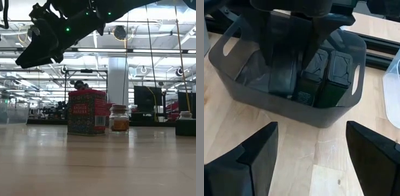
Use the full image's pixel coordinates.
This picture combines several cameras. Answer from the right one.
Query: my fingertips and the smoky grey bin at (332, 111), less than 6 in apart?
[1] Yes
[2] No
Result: 1
